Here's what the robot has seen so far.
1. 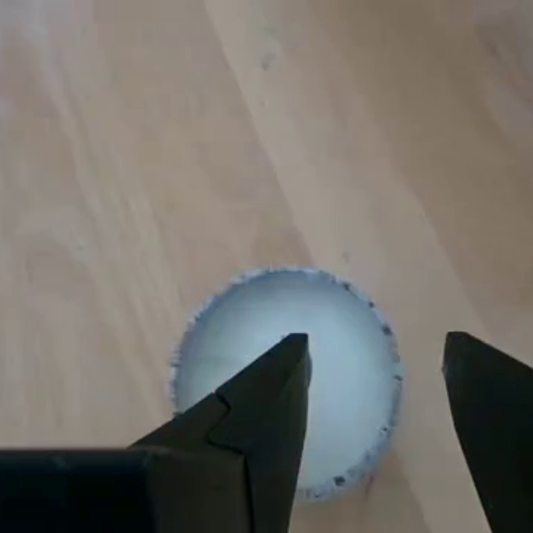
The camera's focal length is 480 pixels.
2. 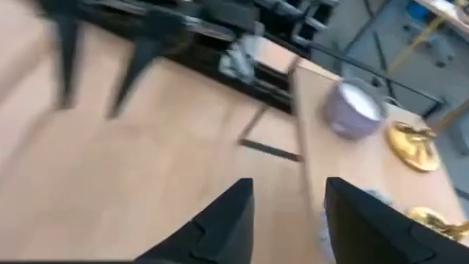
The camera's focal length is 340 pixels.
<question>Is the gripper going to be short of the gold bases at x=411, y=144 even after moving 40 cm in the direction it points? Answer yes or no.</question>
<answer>no</answer>
